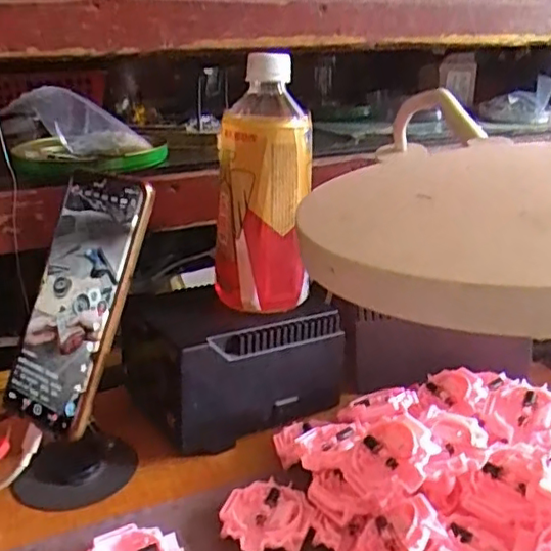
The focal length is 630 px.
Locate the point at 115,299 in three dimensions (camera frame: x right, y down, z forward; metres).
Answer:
(-0.098, 0.014, 0.382)

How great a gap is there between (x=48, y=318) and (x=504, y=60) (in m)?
0.874

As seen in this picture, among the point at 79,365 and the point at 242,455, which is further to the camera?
the point at 242,455

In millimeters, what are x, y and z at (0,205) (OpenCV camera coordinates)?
(-208, -53, 474)

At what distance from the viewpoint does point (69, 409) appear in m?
0.382

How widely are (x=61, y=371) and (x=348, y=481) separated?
188mm

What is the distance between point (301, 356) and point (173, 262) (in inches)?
11.69

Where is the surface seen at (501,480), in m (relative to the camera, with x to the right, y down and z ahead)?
(0.123, 0.112, 0.343)

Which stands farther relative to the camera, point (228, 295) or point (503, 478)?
point (228, 295)

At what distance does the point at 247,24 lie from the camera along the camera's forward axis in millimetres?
548

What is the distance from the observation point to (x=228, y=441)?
45.9 cm

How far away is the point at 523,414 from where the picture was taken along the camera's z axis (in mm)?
395

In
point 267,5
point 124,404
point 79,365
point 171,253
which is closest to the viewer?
point 79,365

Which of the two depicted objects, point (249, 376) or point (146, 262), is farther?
point (146, 262)

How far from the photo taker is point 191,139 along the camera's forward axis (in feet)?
1.989

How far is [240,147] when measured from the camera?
443mm

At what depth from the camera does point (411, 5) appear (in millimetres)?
607

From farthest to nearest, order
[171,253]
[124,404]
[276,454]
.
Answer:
[171,253]
[124,404]
[276,454]

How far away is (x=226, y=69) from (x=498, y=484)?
1.606 ft

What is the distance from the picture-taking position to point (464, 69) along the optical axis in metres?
0.815

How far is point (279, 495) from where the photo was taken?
385mm

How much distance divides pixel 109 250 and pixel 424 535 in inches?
9.46

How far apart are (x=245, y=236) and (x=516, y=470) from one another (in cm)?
23.5
